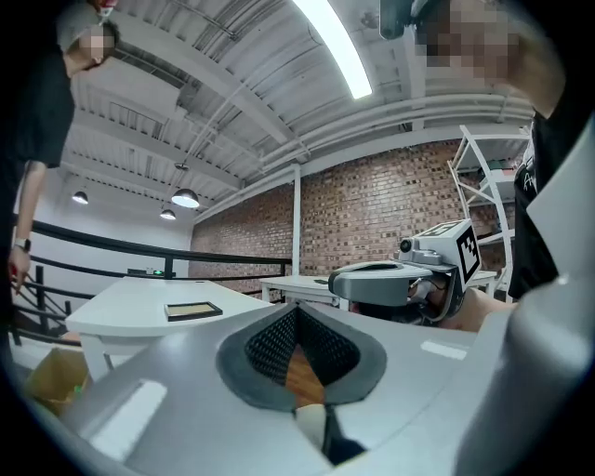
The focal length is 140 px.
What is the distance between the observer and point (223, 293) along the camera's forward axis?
2.084 feet

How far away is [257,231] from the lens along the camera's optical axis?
2.896 m

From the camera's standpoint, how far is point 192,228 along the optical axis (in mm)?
5147

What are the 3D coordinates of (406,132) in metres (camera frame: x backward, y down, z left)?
(-1.517, -1.556, -1.648)

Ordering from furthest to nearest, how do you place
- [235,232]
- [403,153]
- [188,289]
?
1. [235,232]
2. [403,153]
3. [188,289]

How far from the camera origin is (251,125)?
190.4 centimetres

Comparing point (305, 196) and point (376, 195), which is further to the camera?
point (305, 196)

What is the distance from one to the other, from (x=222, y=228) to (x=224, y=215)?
393 mm

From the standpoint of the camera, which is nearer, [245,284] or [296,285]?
[296,285]

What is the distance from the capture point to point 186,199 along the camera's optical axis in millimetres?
2093

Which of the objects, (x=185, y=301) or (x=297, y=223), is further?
(x=297, y=223)

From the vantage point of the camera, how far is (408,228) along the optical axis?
1441 millimetres

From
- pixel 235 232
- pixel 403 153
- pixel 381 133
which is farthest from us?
pixel 235 232

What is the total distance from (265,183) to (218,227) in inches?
85.46

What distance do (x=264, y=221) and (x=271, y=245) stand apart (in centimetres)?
56.6

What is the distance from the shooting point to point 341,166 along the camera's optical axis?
2.072 m

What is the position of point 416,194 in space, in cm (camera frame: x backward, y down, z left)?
(-142.7, -50.9, -148.9)

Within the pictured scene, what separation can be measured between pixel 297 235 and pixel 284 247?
42.1cm

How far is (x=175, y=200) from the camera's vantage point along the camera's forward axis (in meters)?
2.060

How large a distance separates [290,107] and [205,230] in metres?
4.556

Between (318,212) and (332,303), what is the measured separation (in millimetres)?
1471

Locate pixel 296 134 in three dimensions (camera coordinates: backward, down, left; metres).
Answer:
(-2.142, -1.760, 0.029)

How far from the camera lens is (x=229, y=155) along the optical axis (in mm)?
2564
